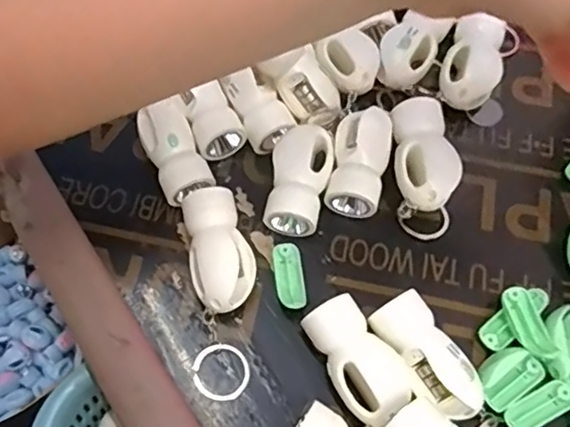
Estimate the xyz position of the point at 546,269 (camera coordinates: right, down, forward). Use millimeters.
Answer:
(149, 33, 358)

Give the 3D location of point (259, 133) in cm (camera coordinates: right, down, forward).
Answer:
(-1.6, -4.7, 35.1)

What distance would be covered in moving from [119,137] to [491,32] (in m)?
0.244

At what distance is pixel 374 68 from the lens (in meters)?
0.381

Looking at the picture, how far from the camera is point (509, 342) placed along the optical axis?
12.82 inches

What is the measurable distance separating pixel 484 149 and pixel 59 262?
10.59 inches

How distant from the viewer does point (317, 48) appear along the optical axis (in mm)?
389

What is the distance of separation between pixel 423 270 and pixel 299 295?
2.99 inches

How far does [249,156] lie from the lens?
36.8 centimetres

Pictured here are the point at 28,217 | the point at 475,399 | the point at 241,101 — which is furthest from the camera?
the point at 241,101

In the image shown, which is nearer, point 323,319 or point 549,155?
point 323,319

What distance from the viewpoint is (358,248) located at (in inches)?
13.74

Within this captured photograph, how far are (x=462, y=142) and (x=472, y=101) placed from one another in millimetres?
26

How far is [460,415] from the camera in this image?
11.69 inches

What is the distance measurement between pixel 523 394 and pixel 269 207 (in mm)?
165

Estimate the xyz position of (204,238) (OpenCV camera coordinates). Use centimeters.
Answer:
(-4.4, 1.4, 31.4)

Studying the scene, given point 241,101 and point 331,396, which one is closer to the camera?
point 331,396

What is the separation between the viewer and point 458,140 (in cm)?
39.2

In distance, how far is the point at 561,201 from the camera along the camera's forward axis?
378 millimetres

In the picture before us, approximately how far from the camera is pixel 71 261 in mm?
320

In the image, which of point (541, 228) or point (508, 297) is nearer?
point (508, 297)

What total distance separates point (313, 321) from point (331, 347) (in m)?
0.016

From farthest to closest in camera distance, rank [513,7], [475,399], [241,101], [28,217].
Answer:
1. [241,101]
2. [28,217]
3. [475,399]
4. [513,7]
